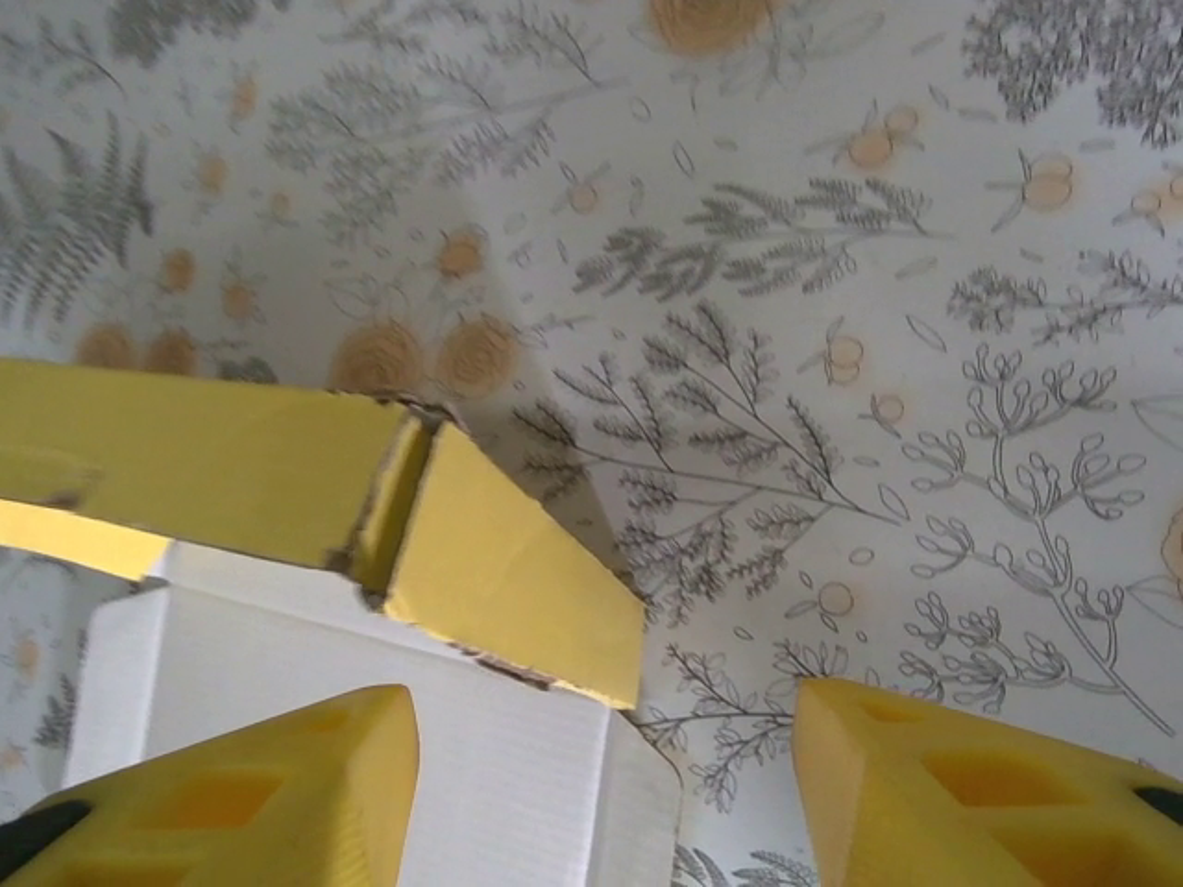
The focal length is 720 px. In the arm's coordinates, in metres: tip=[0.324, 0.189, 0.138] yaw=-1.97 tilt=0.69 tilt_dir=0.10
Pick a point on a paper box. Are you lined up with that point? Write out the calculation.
Paper box: pixel (544, 793)
Spot straight below the gripper: (760, 628)
Error right in the picture ≈ -0.069 m
Error up in the picture ≈ -0.052 m
Picture right, in the arm's axes = (cos(yaw), sin(yaw)) = (cos(-1.97), sin(-1.97)) = (-0.389, -0.921)
Picture up, in the arm's axes = (-sin(yaw), cos(yaw)) = (0.921, -0.389)
Move = error right × picture right + error up × picture up = -0.069 × (-0.389, -0.921) + (-0.052) × (0.921, -0.389) = (-0.021, 0.084) m
Goal = tip + move = (0.324, 0.189) + (-0.021, 0.084) = (0.303, 0.273) m
Length of the move = √((-0.021)² + 0.084²) = 0.087 m
Lined up (within 0.02 m)? 0.087 ≥ 0.02, so no
